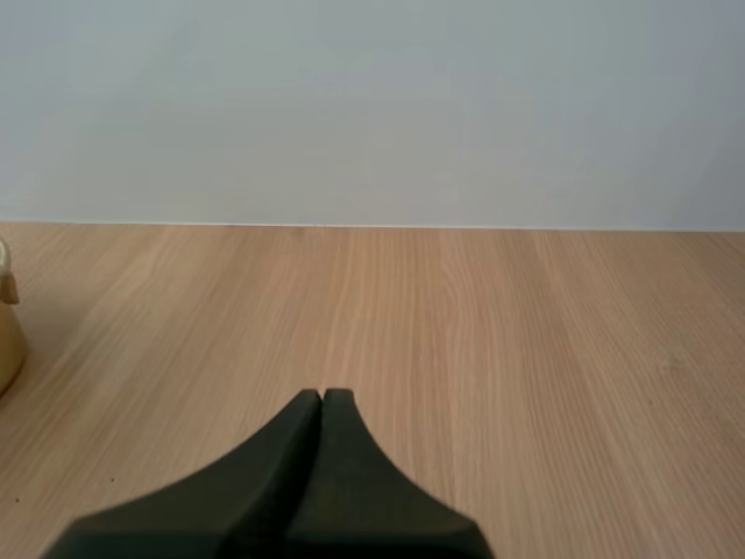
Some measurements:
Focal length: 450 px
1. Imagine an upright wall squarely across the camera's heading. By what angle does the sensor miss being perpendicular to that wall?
about 53 deg
